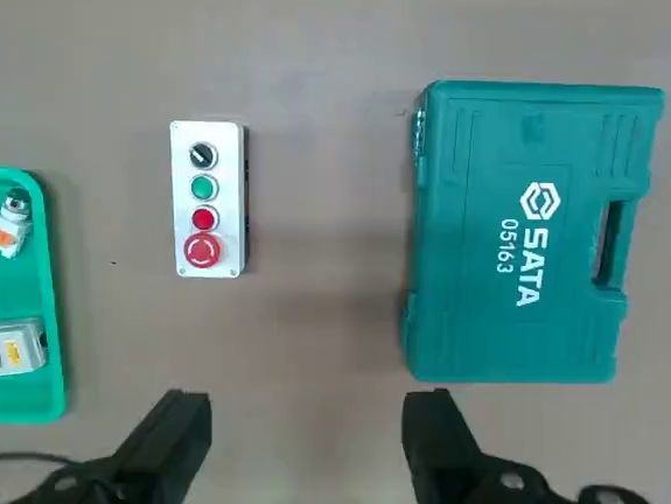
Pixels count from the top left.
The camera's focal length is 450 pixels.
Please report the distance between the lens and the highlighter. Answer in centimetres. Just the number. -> Highlighter not found.
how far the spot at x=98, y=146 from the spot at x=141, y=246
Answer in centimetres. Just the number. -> 12.9
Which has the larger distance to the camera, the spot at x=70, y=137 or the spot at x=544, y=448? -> spot at x=544, y=448
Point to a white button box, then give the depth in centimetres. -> x=207, y=200, 48.5 cm
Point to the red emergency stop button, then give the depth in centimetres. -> x=202, y=250, 48.8 cm
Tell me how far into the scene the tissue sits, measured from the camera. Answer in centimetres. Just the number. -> Tissue not visible.
